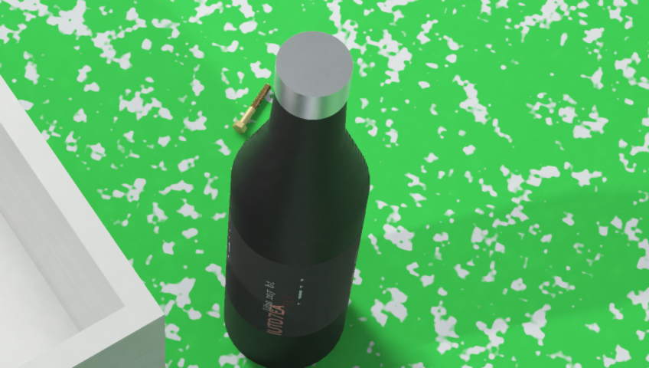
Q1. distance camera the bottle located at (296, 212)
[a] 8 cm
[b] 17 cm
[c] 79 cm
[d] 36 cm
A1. [c] 79 cm

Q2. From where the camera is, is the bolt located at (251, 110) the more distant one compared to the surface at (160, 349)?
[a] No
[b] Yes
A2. [b] Yes

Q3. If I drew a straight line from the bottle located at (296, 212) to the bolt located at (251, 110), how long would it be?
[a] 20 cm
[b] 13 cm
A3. [a] 20 cm

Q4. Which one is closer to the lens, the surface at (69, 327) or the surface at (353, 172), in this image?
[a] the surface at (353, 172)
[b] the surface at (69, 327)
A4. [a] the surface at (353, 172)

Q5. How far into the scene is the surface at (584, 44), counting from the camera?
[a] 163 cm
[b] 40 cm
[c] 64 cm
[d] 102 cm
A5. [d] 102 cm

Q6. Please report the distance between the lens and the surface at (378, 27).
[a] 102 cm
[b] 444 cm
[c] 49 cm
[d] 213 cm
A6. [a] 102 cm

